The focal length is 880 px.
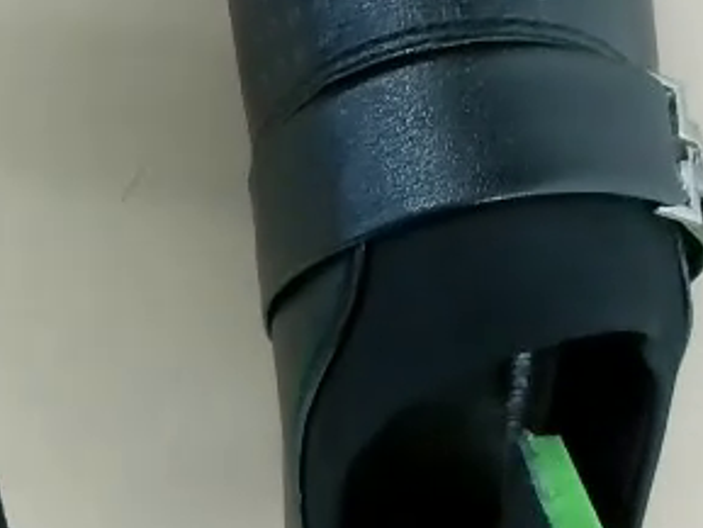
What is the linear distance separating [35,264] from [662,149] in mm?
138

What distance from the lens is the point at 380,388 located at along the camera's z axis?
122mm

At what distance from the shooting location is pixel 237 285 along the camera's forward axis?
20.7 cm

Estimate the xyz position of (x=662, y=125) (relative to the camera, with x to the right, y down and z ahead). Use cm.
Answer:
(4.8, -2.1, 12.8)

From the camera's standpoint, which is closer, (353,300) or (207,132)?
(353,300)

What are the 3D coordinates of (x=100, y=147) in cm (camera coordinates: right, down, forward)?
(-5.5, -2.6, 18.7)

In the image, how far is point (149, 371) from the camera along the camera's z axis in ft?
0.692

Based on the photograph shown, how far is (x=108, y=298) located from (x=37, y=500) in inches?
2.49

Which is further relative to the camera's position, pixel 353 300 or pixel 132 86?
pixel 132 86

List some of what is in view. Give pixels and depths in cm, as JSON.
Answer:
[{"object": "buckled strap", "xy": [482, 137], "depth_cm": 11.4}]

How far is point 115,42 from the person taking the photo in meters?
0.179

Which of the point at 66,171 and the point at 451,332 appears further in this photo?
the point at 66,171

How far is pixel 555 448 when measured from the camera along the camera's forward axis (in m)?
0.128

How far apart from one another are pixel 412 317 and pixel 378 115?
1.08 inches

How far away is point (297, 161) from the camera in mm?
127

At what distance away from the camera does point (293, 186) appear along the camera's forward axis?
0.129m

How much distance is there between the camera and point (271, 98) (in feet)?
0.437

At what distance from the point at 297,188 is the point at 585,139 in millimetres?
41
